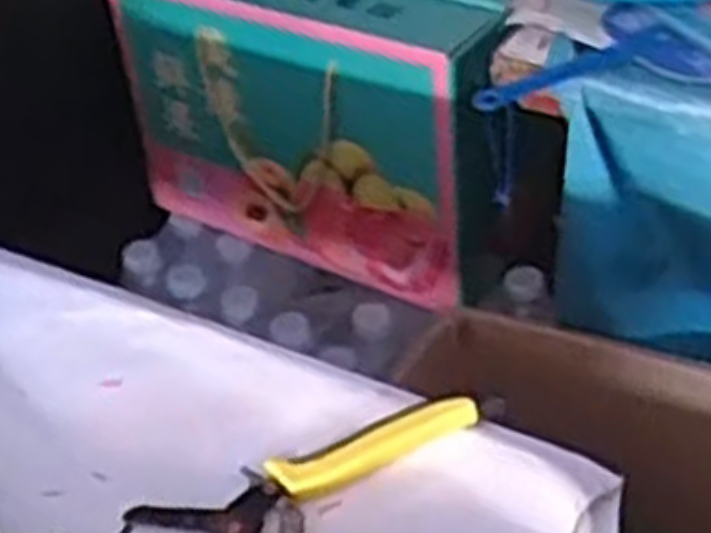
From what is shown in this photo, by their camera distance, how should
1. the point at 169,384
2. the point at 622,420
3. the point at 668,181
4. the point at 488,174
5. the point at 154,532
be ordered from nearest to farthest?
the point at 154,532, the point at 169,384, the point at 668,181, the point at 622,420, the point at 488,174

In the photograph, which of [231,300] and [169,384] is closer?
[169,384]

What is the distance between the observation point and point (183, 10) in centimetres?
100.3

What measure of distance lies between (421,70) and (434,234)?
143 mm

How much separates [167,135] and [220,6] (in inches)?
6.74

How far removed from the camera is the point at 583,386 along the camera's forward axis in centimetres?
83.7

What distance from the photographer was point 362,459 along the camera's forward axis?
21.42 inches

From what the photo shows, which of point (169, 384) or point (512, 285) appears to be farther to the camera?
point (512, 285)

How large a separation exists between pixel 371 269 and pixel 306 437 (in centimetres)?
49.7

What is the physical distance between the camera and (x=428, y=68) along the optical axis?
2.967 ft

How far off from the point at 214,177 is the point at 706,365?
0.470m

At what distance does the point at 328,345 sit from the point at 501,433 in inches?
18.92

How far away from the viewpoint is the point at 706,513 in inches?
33.09

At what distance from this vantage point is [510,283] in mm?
1080

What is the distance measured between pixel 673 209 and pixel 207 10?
15.86 inches

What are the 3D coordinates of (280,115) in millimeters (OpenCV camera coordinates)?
(-58, -116, 1009)

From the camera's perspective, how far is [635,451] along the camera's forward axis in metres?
0.841

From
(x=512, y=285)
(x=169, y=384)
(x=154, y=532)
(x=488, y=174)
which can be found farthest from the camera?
(x=512, y=285)

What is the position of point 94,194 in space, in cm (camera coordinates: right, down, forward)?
(-22.5, -6.2, 112.8)

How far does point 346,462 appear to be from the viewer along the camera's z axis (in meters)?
0.542

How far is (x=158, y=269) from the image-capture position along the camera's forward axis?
113.9 cm

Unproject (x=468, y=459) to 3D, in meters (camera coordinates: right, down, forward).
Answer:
(0.046, 0.079, 0.543)

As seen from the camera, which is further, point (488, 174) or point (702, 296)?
point (488, 174)
